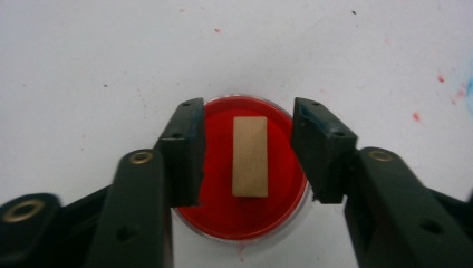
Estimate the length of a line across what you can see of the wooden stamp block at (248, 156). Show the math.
True size ≈ 1.6 cm
Edge pixels: (233, 156), (267, 156)
Apparent size = 267 - 233 = 34 px
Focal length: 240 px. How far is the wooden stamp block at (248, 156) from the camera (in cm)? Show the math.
Distance from the camera = focal length × true size / apparent size = 240 × 1.6 / 34 = 11.3 cm
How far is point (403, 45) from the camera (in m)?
0.15
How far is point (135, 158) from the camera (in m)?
0.07
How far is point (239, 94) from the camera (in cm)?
13.7
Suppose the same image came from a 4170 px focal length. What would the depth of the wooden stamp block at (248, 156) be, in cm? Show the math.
Distance from the camera = focal length × true size / apparent size = 4170 × 1.6 / 34 = 196.2 cm
